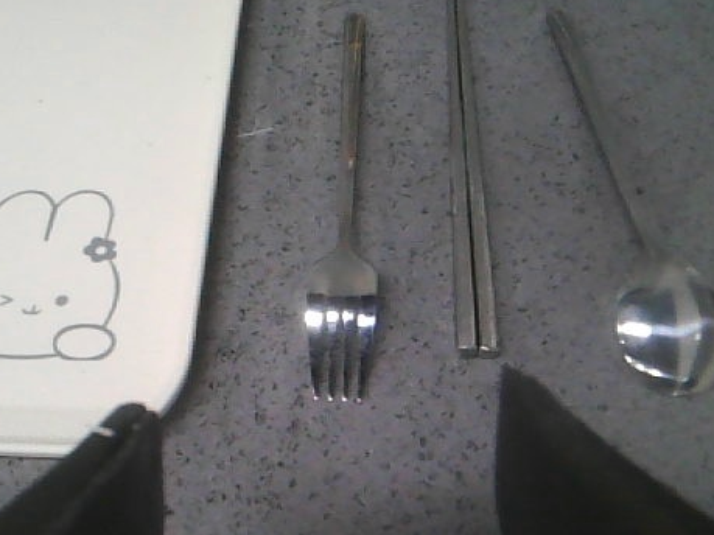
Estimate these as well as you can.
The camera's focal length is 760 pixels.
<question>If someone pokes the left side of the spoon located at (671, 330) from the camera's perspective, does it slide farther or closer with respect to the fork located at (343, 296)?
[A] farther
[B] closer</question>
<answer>A</answer>
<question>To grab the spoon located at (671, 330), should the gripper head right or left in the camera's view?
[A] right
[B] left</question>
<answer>A</answer>
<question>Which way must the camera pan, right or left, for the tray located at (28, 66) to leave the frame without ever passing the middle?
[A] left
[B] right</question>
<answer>B</answer>
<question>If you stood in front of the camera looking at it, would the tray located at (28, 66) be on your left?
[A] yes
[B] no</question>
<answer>B</answer>
